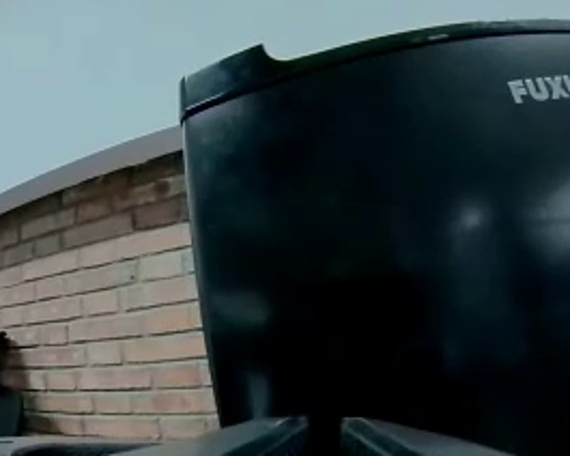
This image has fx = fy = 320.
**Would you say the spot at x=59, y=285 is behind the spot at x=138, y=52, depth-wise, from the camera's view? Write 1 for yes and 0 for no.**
1

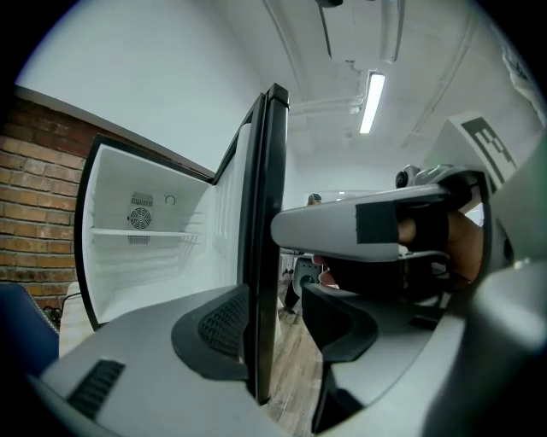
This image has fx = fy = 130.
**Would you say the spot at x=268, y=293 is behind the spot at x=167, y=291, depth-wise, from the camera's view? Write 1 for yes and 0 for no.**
0

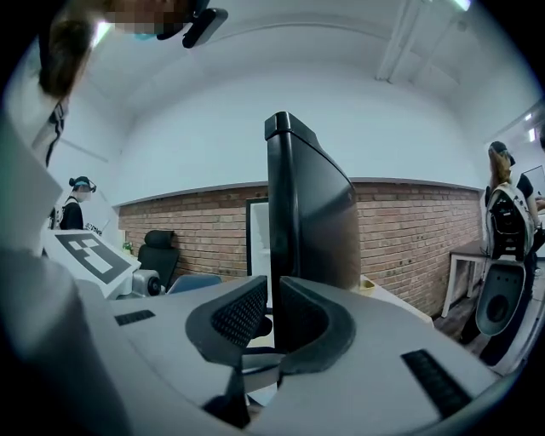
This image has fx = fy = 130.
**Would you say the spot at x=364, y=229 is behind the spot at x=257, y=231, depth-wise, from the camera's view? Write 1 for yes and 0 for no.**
1

